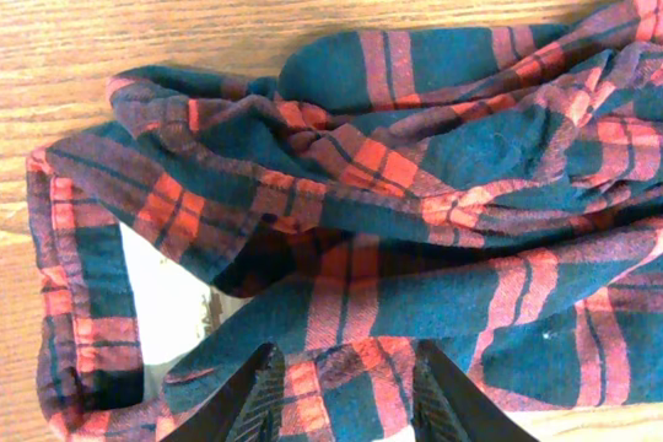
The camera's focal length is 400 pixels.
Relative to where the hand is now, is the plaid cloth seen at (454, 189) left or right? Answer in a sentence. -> With respect to the fingers, the plaid cloth seen at (454, 189) is located on the right.
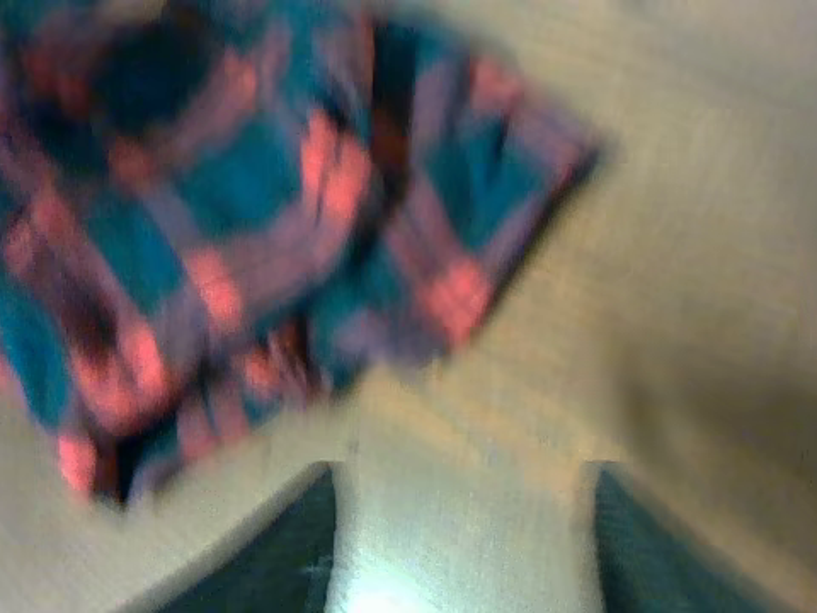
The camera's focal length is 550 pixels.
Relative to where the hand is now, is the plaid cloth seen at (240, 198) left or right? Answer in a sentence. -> With respect to the fingers, the plaid cloth seen at (240, 198) is located on the left.
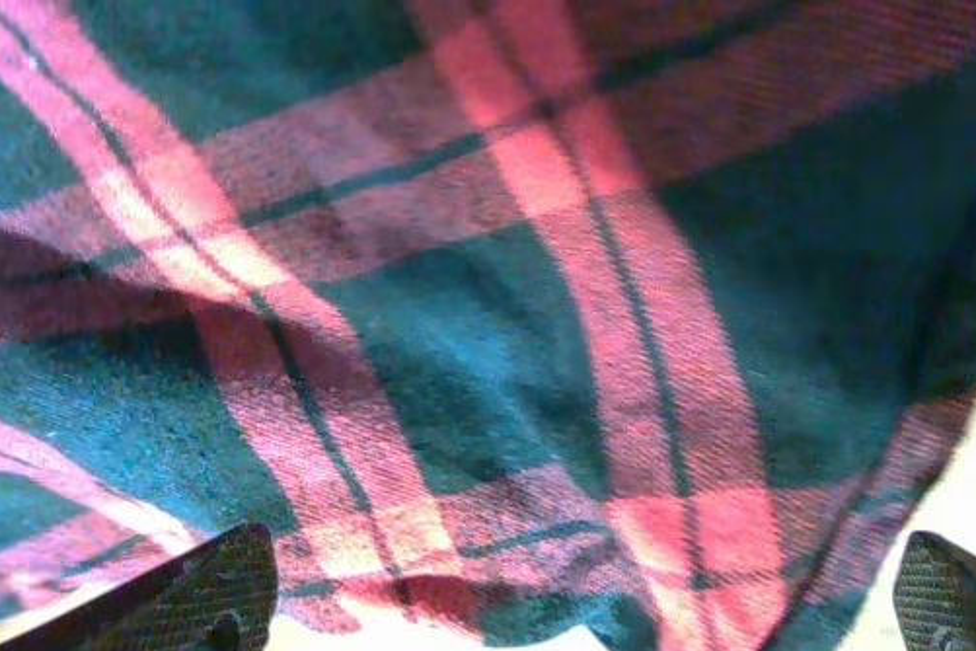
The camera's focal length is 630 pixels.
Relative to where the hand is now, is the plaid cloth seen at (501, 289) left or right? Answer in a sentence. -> With respect to the fingers, the plaid cloth seen at (501, 289) is located on the left.
